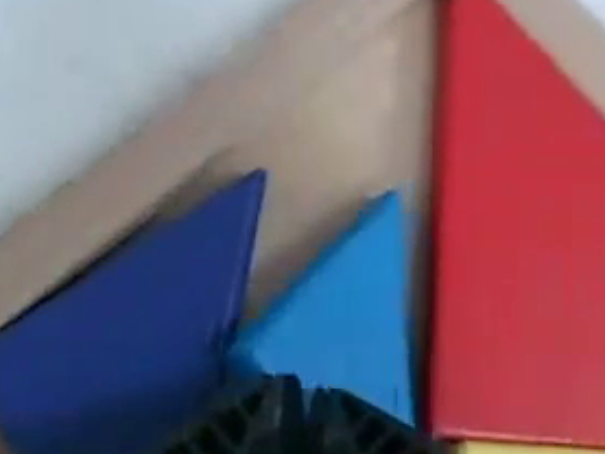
Question: From the camera, how far is the red triangle at <590, 273>?
Answer: ~13.8 centimetres

Question: What distance separates the light blue triangle at <348, 317> from the red triangle at <590, 273>?
Answer: ~3.5 centimetres

Question: What's the 3D distance the tray at <136, 173> to pixel <440, 164>?
Answer: ~4.4 centimetres

Question: Range to pixel <505, 335>?
Answer: ~13.6 centimetres

Question: Give me the range from the camera to the light blue triangle at <348, 317>.
Answer: ~13.4 centimetres

Question: what depth is the tray at <136, 173> at
Answer: ~14.2 centimetres

